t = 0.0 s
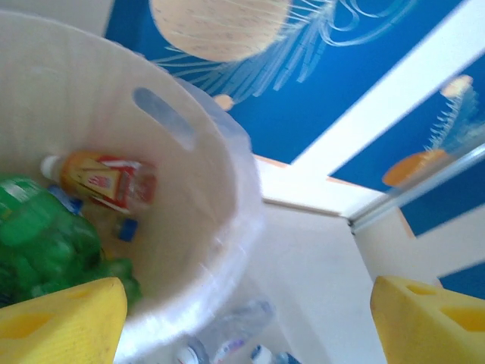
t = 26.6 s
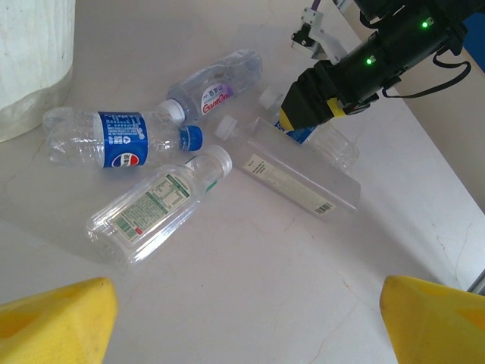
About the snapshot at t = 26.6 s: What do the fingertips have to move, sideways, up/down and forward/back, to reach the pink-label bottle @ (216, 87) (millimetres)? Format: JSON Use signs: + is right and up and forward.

{"right_mm": -37, "up_mm": 17, "forward_mm": 317}

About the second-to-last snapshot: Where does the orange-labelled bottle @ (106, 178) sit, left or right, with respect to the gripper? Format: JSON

{"value": "left"}

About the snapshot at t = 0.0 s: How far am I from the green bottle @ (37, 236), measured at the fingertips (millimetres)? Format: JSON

{"value_mm": 253}

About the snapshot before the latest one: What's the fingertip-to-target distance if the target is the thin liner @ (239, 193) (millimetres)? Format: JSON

{"value_mm": 163}

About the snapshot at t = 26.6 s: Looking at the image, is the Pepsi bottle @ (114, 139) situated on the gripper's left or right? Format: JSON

{"value": "left"}

